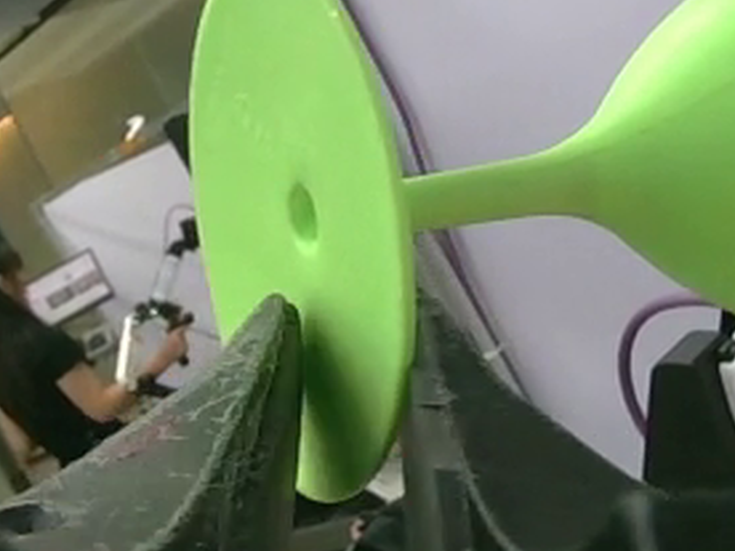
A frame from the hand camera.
### For my depth test, please say which of pixel (x=691, y=184) and pixel (x=677, y=336) is the farther object.
pixel (x=677, y=336)

### How far would I have to move to get from pixel (x=123, y=110) to pixel (x=177, y=533) in a straight line, in inches?
182.8 inches

### Determine whether pixel (x=222, y=54) is positioned at a distance of less than 13 inches from the camera. Yes or no?
yes

### Along the optical axis, what's the offset from pixel (x=177, y=533) to pixel (x=123, y=110), in inches?
175.6 inches

